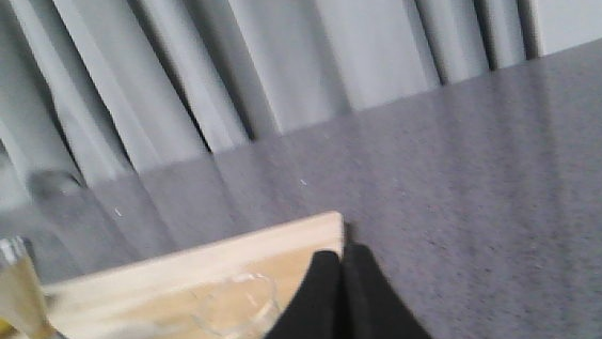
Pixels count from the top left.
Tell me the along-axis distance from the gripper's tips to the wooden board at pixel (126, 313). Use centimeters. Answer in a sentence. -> Looking down the gripper's axis, the fingertips are behind the wooden board at pixel (126, 313) by 26.8 cm.
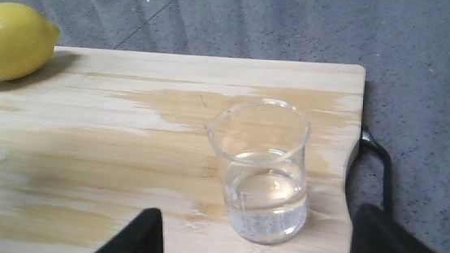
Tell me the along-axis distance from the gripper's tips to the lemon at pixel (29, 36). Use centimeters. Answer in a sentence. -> Looking down the gripper's axis, the fingertips are behind the lemon at pixel (29, 36) by 25.3 cm.
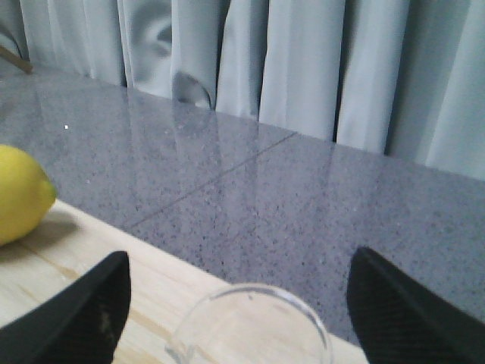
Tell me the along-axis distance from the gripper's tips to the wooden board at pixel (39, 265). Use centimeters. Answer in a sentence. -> Looking down the gripper's axis, the fingertips are behind the wooden board at pixel (39, 265) by 9.9 cm.
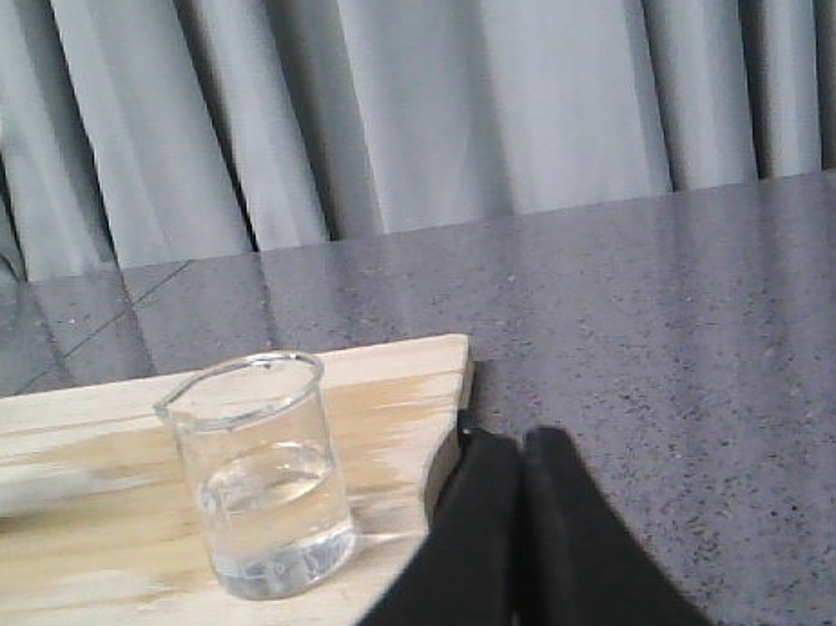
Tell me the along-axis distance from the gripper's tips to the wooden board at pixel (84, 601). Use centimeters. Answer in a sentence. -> Looking down the gripper's axis, the fingertips are behind the wooden board at pixel (84, 601) by 12.7 cm.
